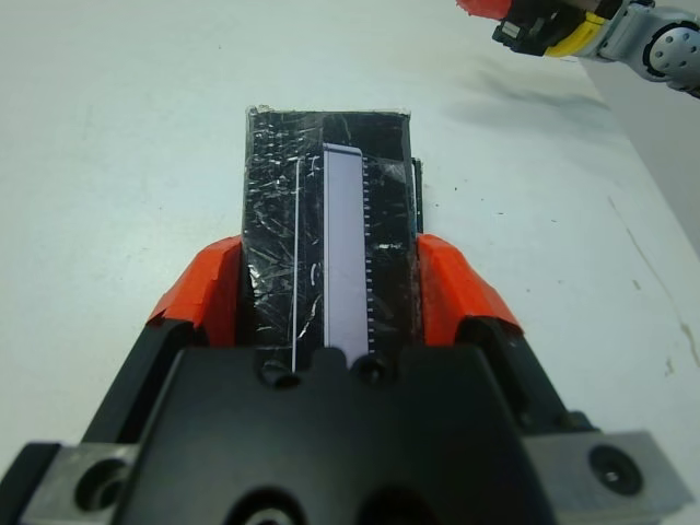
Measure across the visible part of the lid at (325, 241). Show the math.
Real size ≈ 5.9 cm
Edges: (242, 241), (415, 241)
Size in pixels = 415 - 242 = 173 px
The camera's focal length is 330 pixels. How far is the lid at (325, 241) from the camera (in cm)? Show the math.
Distance = focal length · real size / size in pixels = 330 · 5.9 / 173 = 11.3 cm
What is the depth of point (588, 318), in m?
0.169
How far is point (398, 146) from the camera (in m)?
0.124
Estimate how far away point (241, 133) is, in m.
0.224
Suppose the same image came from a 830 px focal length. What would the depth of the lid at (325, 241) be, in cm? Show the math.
Distance = focal length · real size / size in pixels = 830 · 5.9 / 173 = 28.3 cm
